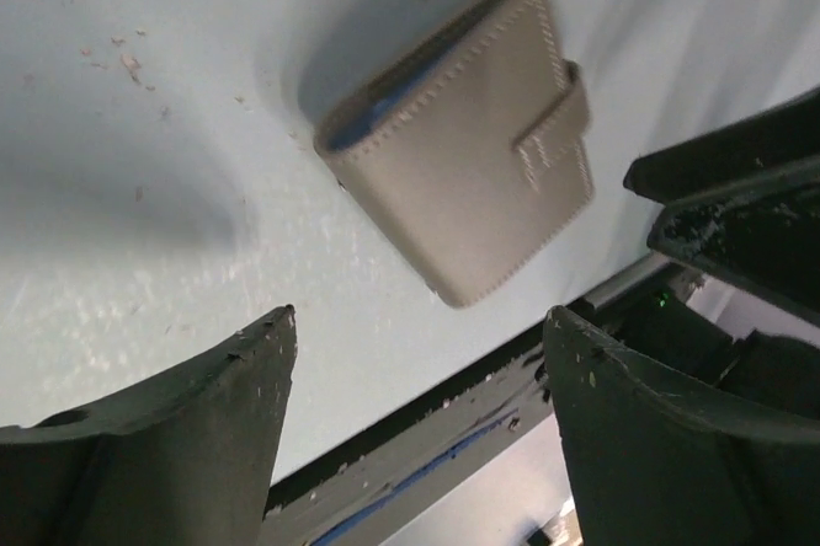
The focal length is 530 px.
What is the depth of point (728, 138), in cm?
19.0
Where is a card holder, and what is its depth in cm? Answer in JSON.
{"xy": [451, 145], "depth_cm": 15.1}
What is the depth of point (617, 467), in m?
0.095
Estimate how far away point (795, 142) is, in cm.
18.5
